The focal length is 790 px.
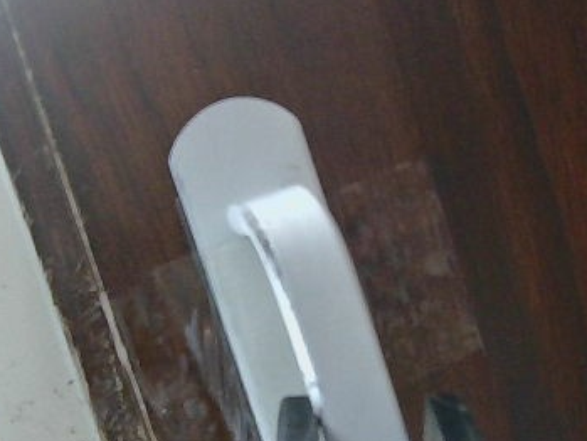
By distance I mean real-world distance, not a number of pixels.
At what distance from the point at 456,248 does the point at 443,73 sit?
5.5 cm

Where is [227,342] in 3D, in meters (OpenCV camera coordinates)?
(-0.014, 0.026, 0.170)

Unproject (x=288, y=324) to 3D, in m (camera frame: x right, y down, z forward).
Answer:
(-0.001, 0.019, 0.142)

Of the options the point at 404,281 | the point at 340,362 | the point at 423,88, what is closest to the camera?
the point at 340,362

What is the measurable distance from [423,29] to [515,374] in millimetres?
113

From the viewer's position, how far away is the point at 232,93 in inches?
6.78

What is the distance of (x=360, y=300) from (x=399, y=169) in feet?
0.173

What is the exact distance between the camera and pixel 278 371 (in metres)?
0.162

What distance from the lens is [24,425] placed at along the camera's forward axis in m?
0.226

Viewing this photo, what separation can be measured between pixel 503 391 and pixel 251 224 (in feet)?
0.449

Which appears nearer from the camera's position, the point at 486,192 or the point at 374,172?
the point at 374,172

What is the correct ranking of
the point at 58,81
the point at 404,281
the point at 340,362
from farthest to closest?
the point at 404,281, the point at 58,81, the point at 340,362

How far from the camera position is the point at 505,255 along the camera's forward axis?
250 mm

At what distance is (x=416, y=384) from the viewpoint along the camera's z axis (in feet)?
0.609

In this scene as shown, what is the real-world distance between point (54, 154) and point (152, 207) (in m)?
0.023

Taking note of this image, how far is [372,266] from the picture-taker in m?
0.181

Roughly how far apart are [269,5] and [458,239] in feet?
0.346

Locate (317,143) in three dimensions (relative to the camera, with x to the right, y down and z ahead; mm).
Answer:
(5, -17, 178)

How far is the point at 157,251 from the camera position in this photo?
16.7cm

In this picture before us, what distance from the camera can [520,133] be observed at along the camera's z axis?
250 mm

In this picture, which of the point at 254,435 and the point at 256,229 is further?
the point at 254,435

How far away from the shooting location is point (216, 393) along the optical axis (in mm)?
170

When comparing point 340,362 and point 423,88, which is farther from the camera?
point 423,88
